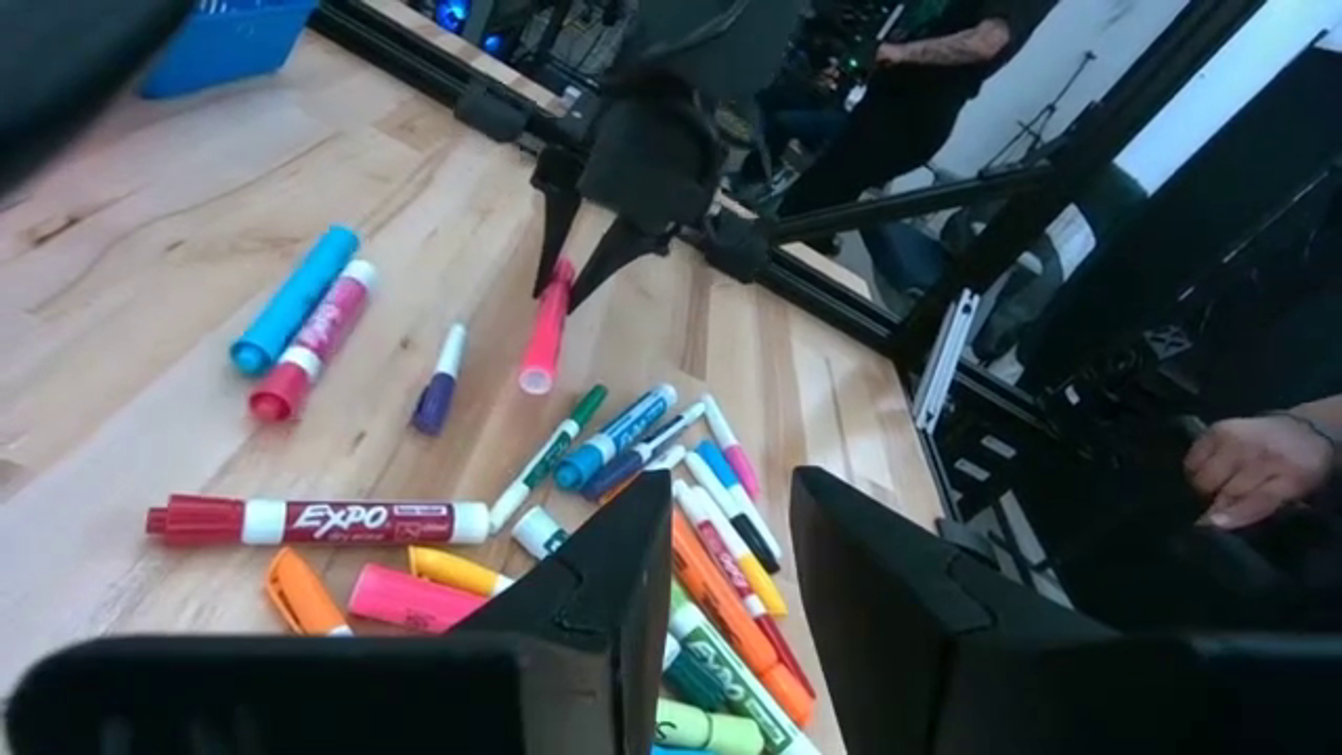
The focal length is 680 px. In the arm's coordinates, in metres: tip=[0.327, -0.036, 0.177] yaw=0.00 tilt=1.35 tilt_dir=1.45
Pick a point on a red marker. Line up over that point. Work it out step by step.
Red marker: pixel (202, 521)
Going straight down, the gripper lands: below the image
Error right in the image ≈ -0.113 m
Error up in the image ≈ 0.090 m
Image right, in the arm's axes = (cos(yaw), sin(yaw)) = (cos(0.00), sin(0.00)) = (1.000, 0.000)
Image up, in the arm's axes = (-sin(yaw), cos(yaw)) = (0.000, 1.000)
Move = error right × image right + error up × image up = -0.113 × (1.000, 0.000) + 0.090 × (0.000, 1.000) = (-0.113, 0.090) m
Goal = tip + move = (0.327, -0.036) + (-0.113, 0.090) = (0.214, 0.054) m
Length of the move = √((-0.113)² + 0.090²) = 0.144 m
Lined up before moving (within 0.02 m)? 0.144 ≥ 0.02, so no
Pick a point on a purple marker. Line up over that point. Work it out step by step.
Purple marker: pixel (435, 399)
Going straight down, the gripper lands: below the image
Error right in the image ≈ -0.061 m
Error up in the image ≈ 0.199 m
Image right, in the arm's axes = (cos(yaw), sin(yaw)) = (cos(0.00), sin(0.00)) = (1.000, 0.000)
Image up, in the arm's axes = (-sin(yaw), cos(yaw)) = (0.000, 1.000)
Move = error right × image right + error up × image up = -0.061 × (1.000, 0.000) + 0.199 × (0.000, 1.000) = (-0.061, 0.199) m
Goal = tip + move = (0.327, -0.036) + (-0.061, 0.199) = (0.266, 0.163) m
Length of the move = √((-0.061)² + 0.199²) = 0.208 m
Lined up before moving (within 0.02 m)? 0.208 ≥ 0.02, so no
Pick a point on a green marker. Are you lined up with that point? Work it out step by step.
Green marker: pixel (542, 462)
Going straight down, the gripper lands: below the image
Error right in the image ≈ 0.000 m
Error up in the image ≈ 0.189 m
Image right, in the arm's axes = (cos(yaw), sin(yaw)) = (cos(0.00), sin(0.00)) = (1.000, 0.000)
Image up, in the arm's axes = (-sin(yaw), cos(yaw)) = (0.000, 1.000)
Move = error right × image right + error up × image up = 0.000 × (1.000, 0.000) + 0.189 × (0.000, 1.000) = (0.000, 0.189) m
Goal = tip + move = (0.327, -0.036) + (0.000, 0.189) = (0.327, 0.153) m
Length of the move = √(0.000² + 0.189²) = 0.189 m
Lined up (within 0.02 m)? 0.189 ≥ 0.02, so no
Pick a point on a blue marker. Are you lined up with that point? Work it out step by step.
Blue marker: pixel (277, 324)
Going straight down, the gripper lands: below the image
Error right in the image ≈ -0.139 m
Error up in the image ≈ 0.197 m
Image right, in the arm's axes = (cos(yaw), sin(yaw)) = (cos(0.00), sin(0.00)) = (1.000, 0.000)
Image up, in the arm's axes = (-sin(yaw), cos(yaw)) = (0.000, 1.000)
Move = error right × image right + error up × image up = -0.139 × (1.000, 0.000) + 0.197 × (0.000, 1.000) = (-0.139, 0.197) m
Goal = tip + move = (0.327, -0.036) + (-0.139, 0.197) = (0.188, 0.161) m
Length of the move = √((-0.139)² + 0.197²) = 0.241 m
Lined up (within 0.02 m)? 0.241 ≥ 0.02, so no
